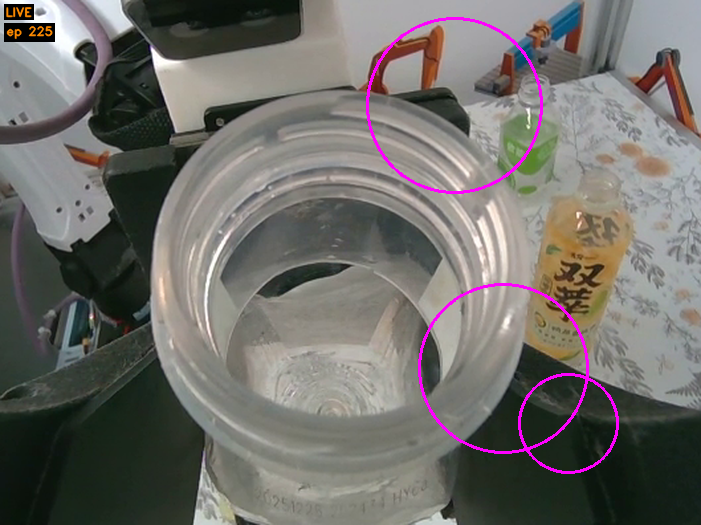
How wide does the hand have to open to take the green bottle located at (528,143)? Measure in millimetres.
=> 66 millimetres wide.
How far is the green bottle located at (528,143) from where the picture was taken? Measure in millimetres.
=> It's roughly 588 millimetres from the lens.
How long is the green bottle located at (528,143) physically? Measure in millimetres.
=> It's about 142 millimetres long.
